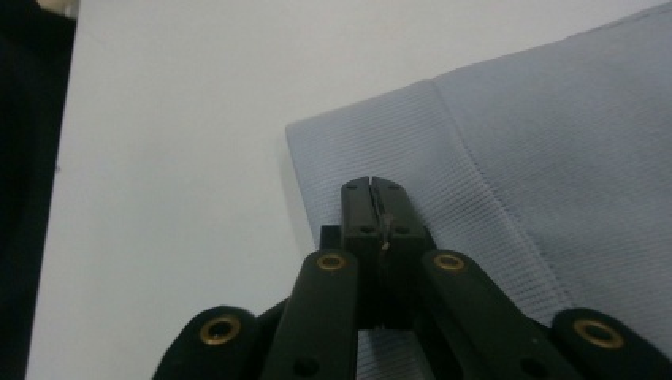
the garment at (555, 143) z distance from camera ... 0.107 m
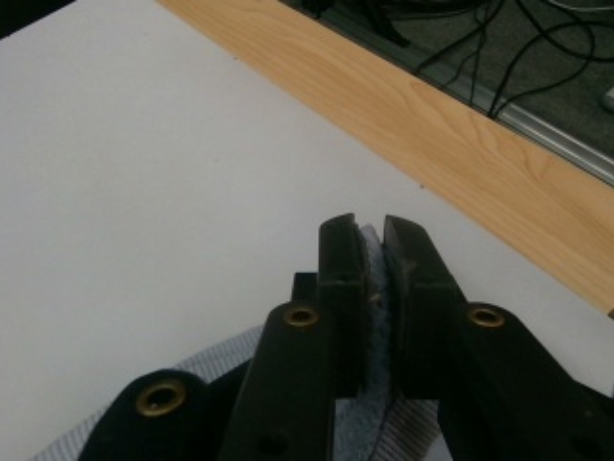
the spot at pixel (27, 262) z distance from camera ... 0.272 m
